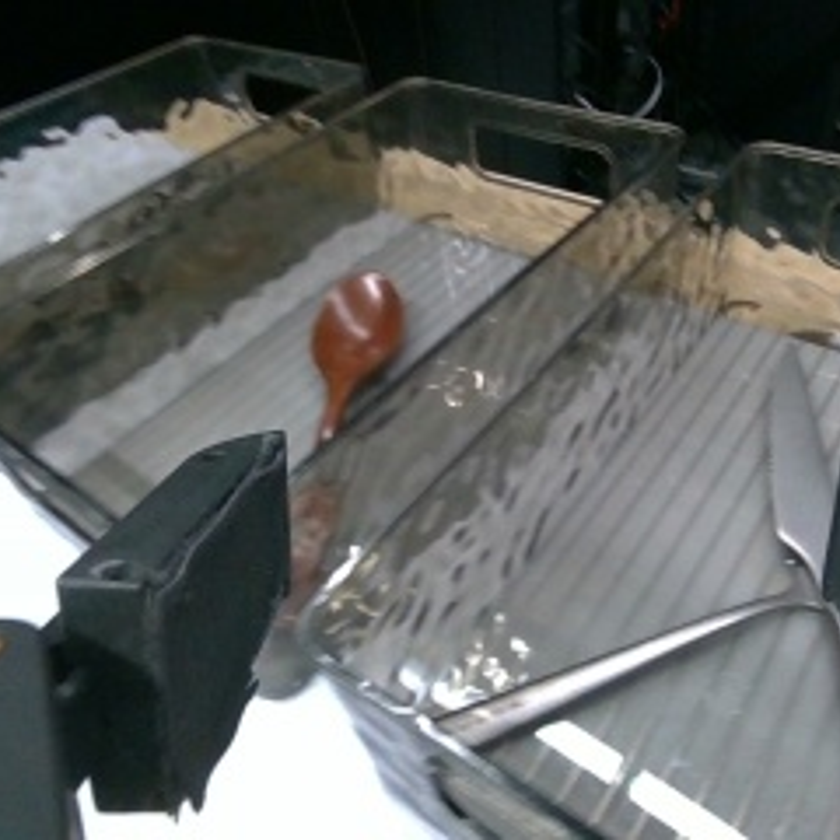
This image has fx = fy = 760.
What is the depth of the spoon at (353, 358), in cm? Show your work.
Real size: about 3.4 cm
Opposite edges: (313, 358), (390, 358)
Size in the image = 390 - 313 = 77 px
Distance = focal length * real size / size in the image = 760 * 3.4 / 77 = 33.6 cm
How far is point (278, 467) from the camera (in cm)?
8.6
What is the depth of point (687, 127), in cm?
173.8
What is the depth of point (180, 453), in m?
0.313
